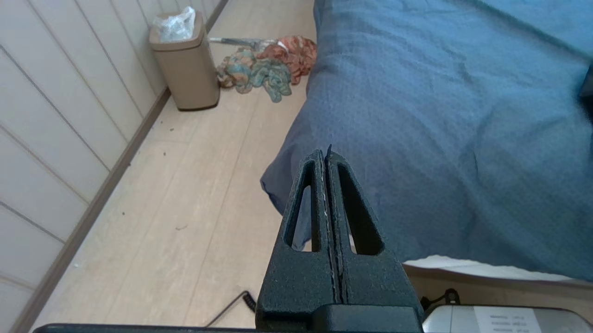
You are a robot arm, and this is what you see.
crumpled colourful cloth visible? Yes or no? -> Yes.
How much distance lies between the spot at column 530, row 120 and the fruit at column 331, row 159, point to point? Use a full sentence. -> I'd need a view that shows the fruit, and this one doesn't.
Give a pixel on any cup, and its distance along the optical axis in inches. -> No cup in view, so I can't say.
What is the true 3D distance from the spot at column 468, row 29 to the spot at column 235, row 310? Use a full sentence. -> As the crow flies, the spot at column 468, row 29 to the spot at column 235, row 310 is 32.6 inches.
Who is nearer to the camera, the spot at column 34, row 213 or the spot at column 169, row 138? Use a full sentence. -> Of the spot at column 169, row 138 and the spot at column 34, row 213, the one nearer the lens is the spot at column 34, row 213.
